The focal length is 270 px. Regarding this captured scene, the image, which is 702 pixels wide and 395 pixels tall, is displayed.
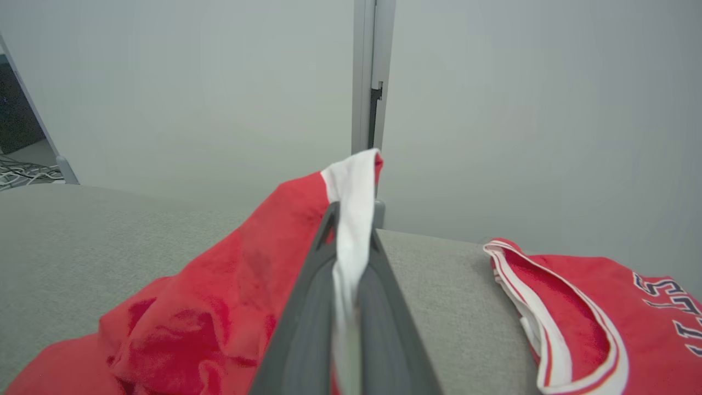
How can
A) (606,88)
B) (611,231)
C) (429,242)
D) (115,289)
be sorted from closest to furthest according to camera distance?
(115,289), (429,242), (606,88), (611,231)

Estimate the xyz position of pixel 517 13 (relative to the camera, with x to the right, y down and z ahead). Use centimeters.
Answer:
(26.1, -27.9, 40.7)

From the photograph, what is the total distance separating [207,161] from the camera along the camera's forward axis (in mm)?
695

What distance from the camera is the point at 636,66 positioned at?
401 millimetres

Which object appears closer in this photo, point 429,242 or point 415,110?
point 429,242

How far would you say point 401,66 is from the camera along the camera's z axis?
0.483m

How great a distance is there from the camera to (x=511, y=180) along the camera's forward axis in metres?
0.538

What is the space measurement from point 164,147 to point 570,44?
0.901 metres

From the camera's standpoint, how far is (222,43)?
53.3 cm

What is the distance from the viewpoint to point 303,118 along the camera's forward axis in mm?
575

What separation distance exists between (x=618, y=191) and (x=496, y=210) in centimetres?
22.1

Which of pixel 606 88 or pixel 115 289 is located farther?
pixel 606 88

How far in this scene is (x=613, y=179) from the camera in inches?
19.31

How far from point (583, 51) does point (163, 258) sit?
653 mm

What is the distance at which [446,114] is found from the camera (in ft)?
1.658

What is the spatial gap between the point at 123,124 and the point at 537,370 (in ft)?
3.146

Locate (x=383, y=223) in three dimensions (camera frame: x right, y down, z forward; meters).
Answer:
(0.080, 0.072, 0.654)
